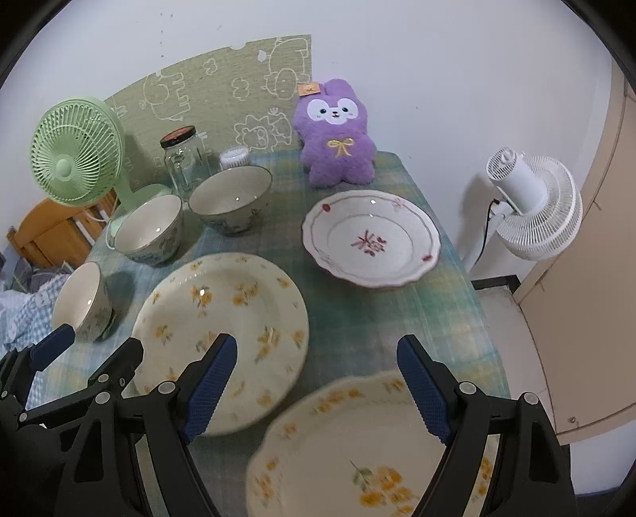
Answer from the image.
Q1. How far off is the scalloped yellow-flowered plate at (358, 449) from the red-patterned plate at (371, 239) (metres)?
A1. about 0.26 metres

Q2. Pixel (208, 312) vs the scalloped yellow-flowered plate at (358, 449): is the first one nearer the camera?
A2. no

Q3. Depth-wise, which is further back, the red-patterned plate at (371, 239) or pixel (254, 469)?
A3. the red-patterned plate at (371, 239)

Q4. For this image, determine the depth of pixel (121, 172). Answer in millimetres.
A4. about 348 millimetres

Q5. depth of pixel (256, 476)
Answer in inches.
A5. about 5 inches

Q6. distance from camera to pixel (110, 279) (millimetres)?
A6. about 322 millimetres

